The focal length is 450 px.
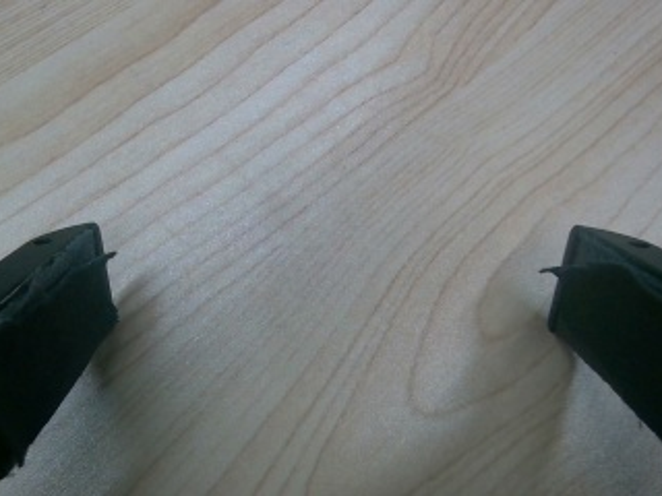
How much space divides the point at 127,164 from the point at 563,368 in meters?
0.110

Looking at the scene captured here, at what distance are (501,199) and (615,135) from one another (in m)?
0.039

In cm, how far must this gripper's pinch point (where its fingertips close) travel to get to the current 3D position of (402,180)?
2.5

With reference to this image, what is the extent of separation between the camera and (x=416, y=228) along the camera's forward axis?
108 mm

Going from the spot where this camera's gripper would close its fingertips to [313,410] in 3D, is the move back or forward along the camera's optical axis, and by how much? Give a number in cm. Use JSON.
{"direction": "back", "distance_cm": 2.1}

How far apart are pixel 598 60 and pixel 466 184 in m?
0.060

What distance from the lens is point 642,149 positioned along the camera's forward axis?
4.81 inches

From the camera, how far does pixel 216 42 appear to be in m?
0.124

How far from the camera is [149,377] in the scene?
90mm

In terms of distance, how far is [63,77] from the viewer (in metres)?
0.115

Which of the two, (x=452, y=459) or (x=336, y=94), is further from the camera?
(x=336, y=94)

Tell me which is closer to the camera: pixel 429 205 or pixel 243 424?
pixel 243 424

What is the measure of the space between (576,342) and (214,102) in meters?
0.099

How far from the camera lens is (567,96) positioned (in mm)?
127

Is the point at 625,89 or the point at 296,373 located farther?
the point at 625,89

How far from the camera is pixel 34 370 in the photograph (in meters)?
0.060

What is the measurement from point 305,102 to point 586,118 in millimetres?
75

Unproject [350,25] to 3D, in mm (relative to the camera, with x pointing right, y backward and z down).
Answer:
(5, -131, -65)

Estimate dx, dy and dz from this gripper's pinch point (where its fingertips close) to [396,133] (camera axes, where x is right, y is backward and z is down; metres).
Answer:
(0.016, -0.006, -0.032)

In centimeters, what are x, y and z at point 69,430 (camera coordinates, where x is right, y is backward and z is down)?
(-5.2, -8.5, 3.6)

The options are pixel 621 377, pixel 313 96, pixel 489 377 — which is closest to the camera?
pixel 621 377

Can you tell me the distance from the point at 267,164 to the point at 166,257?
0.110ft

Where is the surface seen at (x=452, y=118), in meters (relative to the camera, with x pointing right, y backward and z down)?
(0.032, -0.121, -0.034)

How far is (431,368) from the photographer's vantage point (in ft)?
0.316

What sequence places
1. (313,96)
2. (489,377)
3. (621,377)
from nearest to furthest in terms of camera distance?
1. (621,377)
2. (489,377)
3. (313,96)

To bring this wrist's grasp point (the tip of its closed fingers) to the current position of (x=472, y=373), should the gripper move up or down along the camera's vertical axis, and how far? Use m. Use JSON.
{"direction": "down", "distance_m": 0.024}

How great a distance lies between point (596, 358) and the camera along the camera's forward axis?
8.0 centimetres
